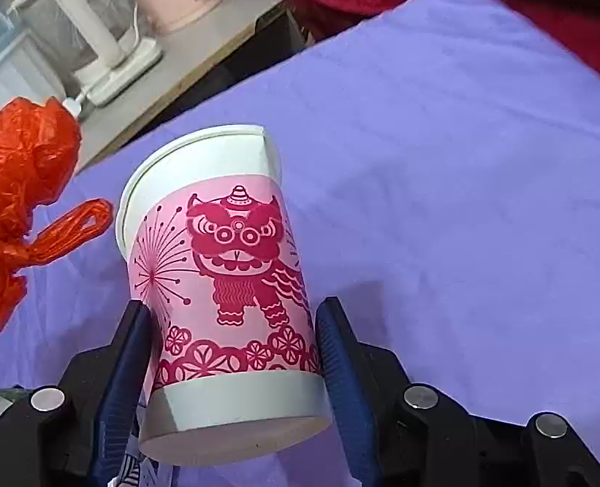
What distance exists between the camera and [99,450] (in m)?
0.066

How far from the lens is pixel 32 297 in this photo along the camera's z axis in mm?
335

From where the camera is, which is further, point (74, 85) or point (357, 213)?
point (74, 85)

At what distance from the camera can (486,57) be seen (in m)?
0.281

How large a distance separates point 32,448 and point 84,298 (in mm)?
273

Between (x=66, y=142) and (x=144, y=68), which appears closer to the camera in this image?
(x=66, y=142)

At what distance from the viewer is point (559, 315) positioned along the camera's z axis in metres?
0.174

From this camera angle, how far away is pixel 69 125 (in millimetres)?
198

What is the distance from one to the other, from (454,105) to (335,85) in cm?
10.2

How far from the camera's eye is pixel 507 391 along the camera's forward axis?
0.166 m

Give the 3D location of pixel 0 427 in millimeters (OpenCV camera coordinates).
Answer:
(-50, 33, 61)

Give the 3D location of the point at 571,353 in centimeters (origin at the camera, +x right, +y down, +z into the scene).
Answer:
(11.5, 4.8, 16.2)

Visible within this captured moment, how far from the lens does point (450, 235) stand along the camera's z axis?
8.69 inches

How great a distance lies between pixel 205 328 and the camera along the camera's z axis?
10.3 centimetres

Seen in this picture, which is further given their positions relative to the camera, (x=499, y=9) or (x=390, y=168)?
(x=499, y=9)

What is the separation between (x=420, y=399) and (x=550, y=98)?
23.7cm

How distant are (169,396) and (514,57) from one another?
29.6cm

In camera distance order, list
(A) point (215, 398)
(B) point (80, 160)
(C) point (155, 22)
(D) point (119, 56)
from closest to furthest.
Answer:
1. (A) point (215, 398)
2. (B) point (80, 160)
3. (D) point (119, 56)
4. (C) point (155, 22)

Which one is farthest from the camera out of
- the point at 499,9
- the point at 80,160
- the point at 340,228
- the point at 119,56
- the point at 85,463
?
the point at 119,56

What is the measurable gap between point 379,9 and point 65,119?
0.462 metres

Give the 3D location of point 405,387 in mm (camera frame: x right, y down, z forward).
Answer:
(21, 28, 85)

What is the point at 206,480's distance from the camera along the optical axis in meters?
0.191

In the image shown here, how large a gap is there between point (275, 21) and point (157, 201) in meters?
0.548
